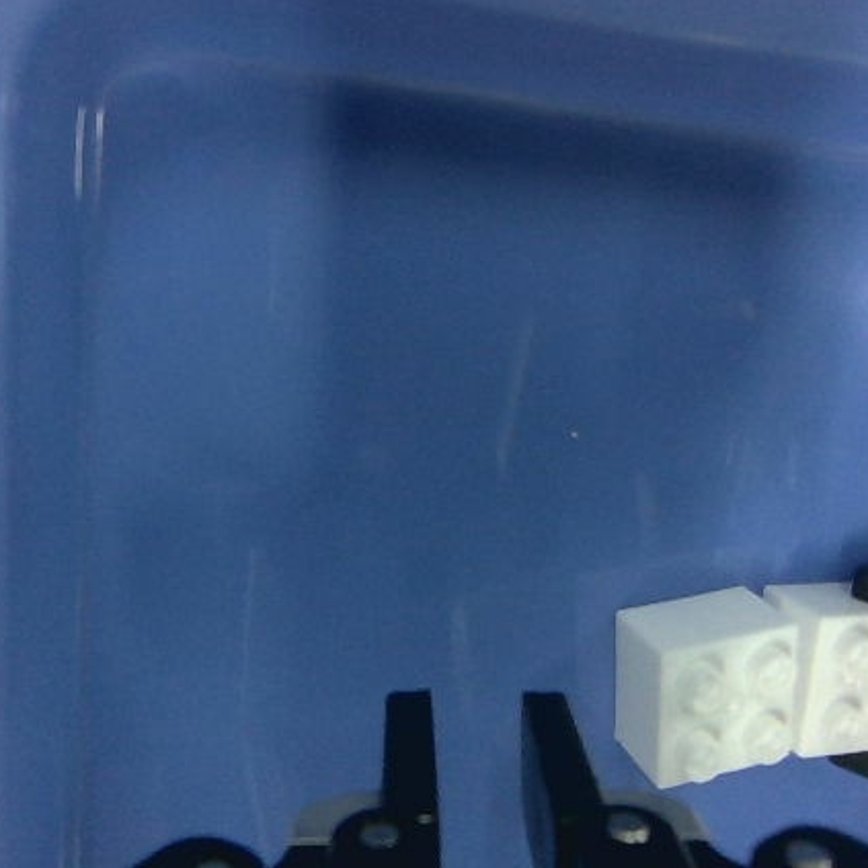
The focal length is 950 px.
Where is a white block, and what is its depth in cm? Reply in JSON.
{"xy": [706, 663], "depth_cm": 19.0}
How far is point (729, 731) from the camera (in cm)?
19.5
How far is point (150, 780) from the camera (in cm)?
18.5
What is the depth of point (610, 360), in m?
0.189
